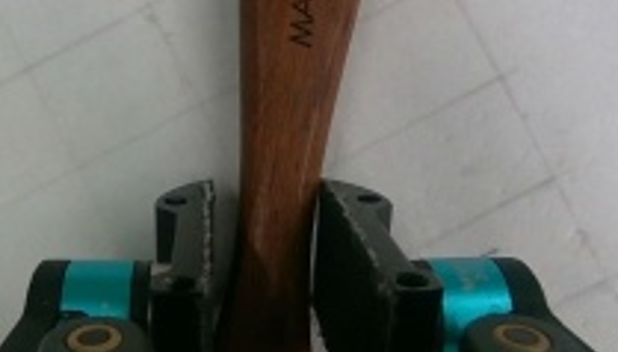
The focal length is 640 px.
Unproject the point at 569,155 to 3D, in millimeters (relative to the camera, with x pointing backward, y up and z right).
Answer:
(-117, 3, 43)

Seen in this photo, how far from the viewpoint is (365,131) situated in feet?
0.369

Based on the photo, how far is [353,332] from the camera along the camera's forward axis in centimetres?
8.1

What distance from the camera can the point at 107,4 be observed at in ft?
0.358

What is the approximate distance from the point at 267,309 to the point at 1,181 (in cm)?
5.3

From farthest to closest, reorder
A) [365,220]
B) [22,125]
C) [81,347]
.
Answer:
1. [22,125]
2. [365,220]
3. [81,347]

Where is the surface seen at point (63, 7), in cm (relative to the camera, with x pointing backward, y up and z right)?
(-10.8, 3.0, -4.3)

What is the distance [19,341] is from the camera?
6.9 cm

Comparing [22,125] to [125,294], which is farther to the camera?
[22,125]

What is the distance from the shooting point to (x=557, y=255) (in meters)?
0.115

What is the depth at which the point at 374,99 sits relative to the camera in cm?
11.3

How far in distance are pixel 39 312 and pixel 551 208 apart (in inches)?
3.34

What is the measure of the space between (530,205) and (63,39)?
85 millimetres

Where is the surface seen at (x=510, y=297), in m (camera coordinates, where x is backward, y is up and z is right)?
(-0.076, -0.014, 0.022)

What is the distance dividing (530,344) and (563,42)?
0.068m

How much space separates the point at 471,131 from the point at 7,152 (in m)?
0.080

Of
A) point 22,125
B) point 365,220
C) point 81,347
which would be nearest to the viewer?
point 81,347

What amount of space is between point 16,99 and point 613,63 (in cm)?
10.3

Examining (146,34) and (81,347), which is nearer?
(81,347)

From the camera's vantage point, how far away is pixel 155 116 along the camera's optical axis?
0.109 metres

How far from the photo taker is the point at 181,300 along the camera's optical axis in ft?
0.223

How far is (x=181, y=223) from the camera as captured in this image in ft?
0.267

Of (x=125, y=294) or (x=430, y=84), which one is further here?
(x=430, y=84)
